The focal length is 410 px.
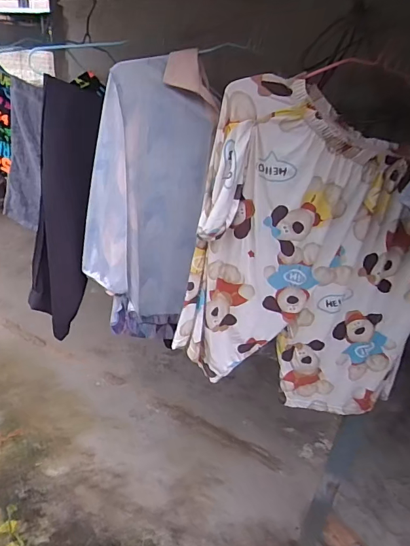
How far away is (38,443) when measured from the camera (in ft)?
5.88

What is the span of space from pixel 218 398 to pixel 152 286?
1442 millimetres

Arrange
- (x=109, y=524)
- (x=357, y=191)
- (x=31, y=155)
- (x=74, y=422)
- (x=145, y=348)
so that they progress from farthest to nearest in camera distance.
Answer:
(x=145, y=348), (x=74, y=422), (x=109, y=524), (x=31, y=155), (x=357, y=191)

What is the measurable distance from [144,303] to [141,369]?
155.9cm

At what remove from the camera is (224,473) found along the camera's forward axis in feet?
5.83

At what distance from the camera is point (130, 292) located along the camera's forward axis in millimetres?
851

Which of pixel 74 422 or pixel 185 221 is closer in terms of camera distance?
pixel 185 221

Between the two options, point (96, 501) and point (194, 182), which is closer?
point (194, 182)

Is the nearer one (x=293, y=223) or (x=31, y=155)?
(x=293, y=223)

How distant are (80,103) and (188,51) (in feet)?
1.17

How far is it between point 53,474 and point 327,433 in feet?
4.25

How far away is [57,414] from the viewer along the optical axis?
1917mm

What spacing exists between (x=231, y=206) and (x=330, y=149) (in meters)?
0.18

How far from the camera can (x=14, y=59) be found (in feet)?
2.97

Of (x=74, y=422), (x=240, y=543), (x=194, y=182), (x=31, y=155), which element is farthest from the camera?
(x=74, y=422)

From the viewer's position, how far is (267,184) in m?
0.70

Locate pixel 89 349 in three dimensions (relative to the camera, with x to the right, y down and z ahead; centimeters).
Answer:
(-67.3, 44.6, 232.2)

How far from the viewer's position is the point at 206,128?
0.74 m

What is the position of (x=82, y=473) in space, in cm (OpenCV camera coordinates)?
(-52.7, 86.2, 170.1)

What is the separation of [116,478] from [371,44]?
6.175ft

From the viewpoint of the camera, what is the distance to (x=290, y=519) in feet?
5.68

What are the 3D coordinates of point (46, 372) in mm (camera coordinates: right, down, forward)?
(-868, 544, 2167)

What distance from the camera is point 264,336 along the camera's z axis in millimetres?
849
